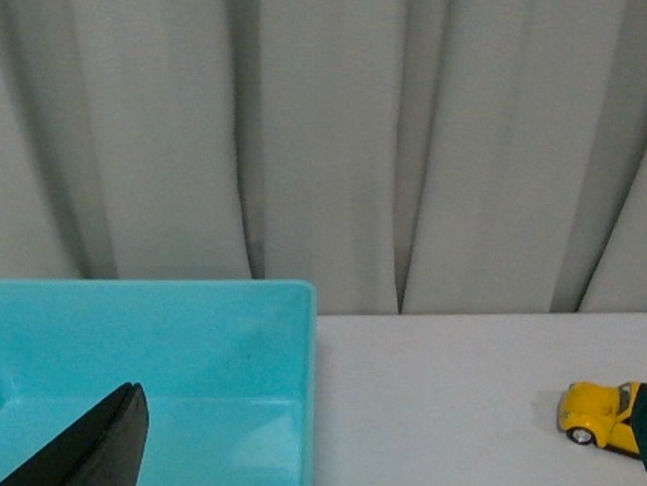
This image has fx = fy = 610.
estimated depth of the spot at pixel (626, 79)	45 centimetres.
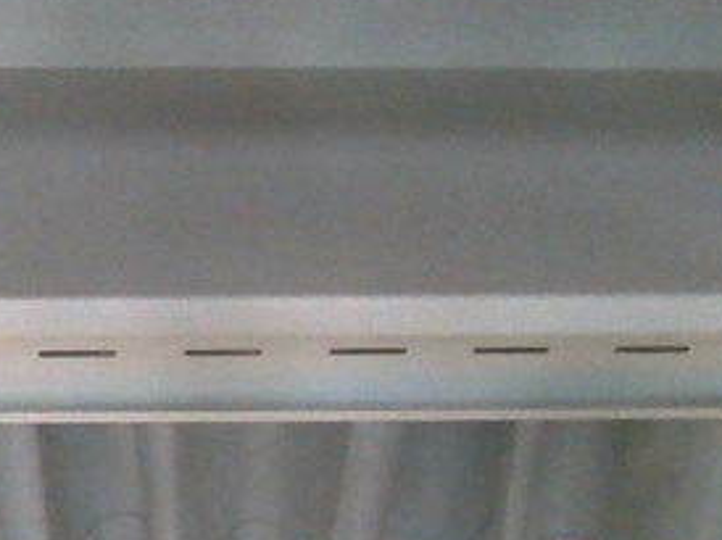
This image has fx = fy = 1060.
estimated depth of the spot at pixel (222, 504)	79 centimetres.
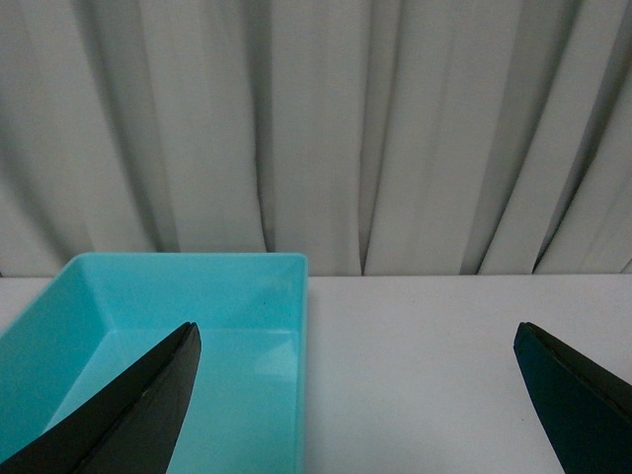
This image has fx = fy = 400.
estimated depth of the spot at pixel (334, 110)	42 centimetres.
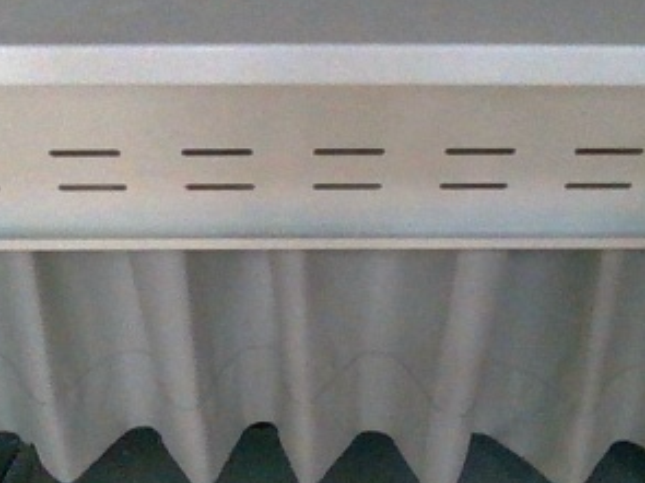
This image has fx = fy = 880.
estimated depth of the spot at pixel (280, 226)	65 centimetres.
